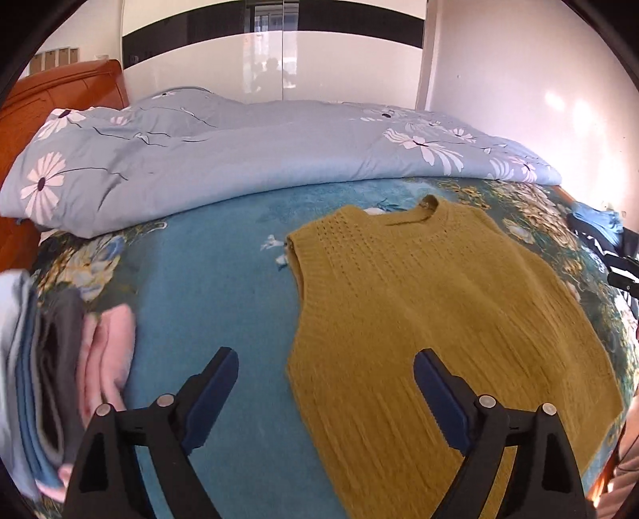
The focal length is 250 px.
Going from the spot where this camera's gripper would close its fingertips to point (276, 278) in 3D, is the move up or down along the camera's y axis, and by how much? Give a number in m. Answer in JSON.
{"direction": "up", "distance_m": 0.037}

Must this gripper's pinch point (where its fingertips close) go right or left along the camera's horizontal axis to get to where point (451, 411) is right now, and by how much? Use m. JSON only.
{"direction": "right", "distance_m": 0.046}

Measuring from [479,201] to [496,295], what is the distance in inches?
12.64

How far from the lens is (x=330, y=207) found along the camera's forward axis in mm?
408

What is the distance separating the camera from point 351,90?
1.328 m

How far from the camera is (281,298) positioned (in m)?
0.278

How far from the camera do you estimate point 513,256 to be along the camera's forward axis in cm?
29.4

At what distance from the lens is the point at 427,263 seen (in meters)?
0.289

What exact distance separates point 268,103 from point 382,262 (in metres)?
1.236

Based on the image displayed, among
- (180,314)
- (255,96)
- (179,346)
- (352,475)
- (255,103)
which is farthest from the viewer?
(255,96)

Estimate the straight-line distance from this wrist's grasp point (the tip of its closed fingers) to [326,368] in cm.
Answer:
8.0

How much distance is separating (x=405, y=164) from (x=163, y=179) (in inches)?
20.13

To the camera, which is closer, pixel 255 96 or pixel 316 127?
pixel 316 127

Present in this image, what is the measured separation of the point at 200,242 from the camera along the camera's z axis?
34.2 cm

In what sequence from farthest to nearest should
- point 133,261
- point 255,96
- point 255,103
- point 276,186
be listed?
point 255,96, point 255,103, point 276,186, point 133,261

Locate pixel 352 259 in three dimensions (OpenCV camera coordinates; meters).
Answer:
(0.035, -0.026, 0.293)

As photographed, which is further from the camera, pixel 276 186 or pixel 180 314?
pixel 276 186

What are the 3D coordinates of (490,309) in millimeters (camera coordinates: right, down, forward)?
(191, 33, 233)

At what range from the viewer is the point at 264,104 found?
39.77 inches

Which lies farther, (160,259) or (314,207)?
(314,207)

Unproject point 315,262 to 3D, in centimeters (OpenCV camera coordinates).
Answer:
(-0.9, -2.1, 29.0)

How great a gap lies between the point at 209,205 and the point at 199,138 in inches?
12.96

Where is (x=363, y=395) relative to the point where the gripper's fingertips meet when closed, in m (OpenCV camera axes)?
(0.033, 0.059, 0.053)

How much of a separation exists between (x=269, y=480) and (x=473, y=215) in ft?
1.583

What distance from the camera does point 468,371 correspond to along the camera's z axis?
7.45 inches

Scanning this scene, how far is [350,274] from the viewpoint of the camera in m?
0.276

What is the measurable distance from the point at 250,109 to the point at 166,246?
3.170ft
